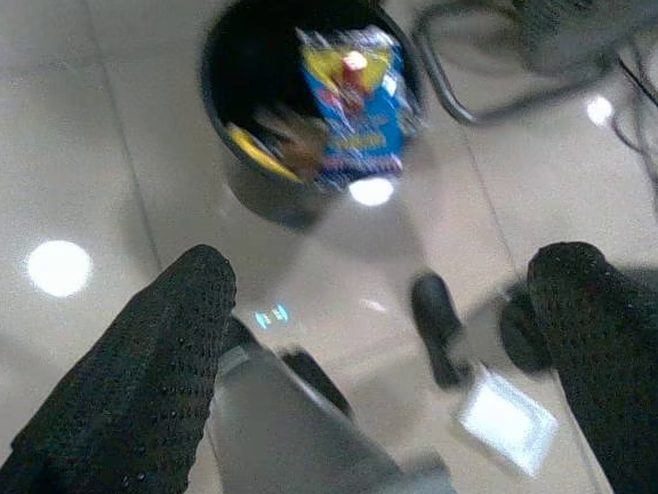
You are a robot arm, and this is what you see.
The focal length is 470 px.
Find the distance between the point at [187, 405] and the camera. -> 75 millimeters
Depth reading at the point at [380, 154]? -> 474 millimeters
Need the closer of the point at [578, 265] and the point at [99, 372] to the camera. -> the point at [99, 372]
What's the distance to the point at [32, 296] from the camera position? -> 615 millimeters
Please report the distance between the lens and the point at [524, 469]. -> 701 millimeters
Depth of the point at [404, 201] from the viewer? -> 754 millimeters
Tell me how far it is between the point at [32, 296] and the point at [380, 154]. -> 488 millimeters
